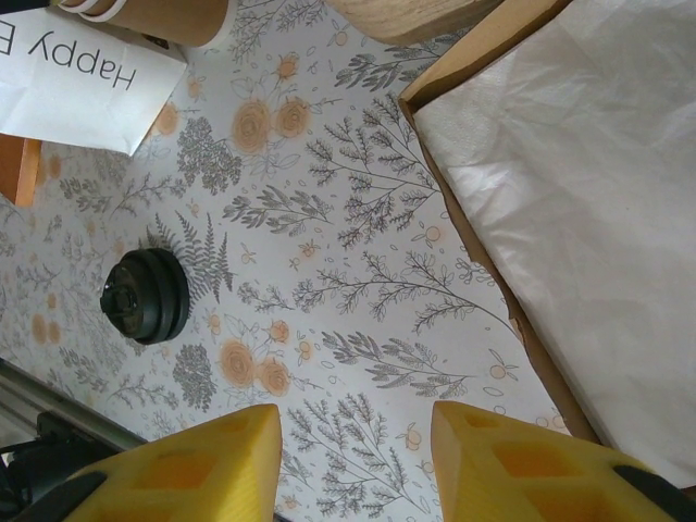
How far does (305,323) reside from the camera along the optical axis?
1.045 ft

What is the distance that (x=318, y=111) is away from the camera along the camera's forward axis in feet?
0.991

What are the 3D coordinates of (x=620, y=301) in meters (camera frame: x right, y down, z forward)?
(0.118, 0.018, 0.185)

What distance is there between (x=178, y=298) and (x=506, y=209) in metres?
0.293

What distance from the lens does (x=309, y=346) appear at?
317 mm

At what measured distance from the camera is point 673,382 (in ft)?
0.573

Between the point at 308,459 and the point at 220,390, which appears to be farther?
the point at 220,390

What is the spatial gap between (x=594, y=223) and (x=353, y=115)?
16.6 centimetres

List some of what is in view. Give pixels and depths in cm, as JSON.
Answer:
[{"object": "black lid disc", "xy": [144, 296], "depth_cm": 36.4}, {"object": "white tissue paper", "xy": [566, 185], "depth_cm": 19.5}]

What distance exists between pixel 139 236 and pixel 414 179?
295mm

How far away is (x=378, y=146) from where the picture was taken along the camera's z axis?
0.914ft

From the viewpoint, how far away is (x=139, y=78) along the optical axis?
13.69 inches

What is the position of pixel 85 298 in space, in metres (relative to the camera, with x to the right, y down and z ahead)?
(-0.304, 0.043, 0.482)

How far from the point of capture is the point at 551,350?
0.191 meters

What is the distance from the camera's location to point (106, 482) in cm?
6.1

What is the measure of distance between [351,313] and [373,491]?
0.412 ft

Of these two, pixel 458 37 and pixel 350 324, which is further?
pixel 350 324

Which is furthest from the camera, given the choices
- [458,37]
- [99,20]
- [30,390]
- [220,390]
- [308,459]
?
[30,390]
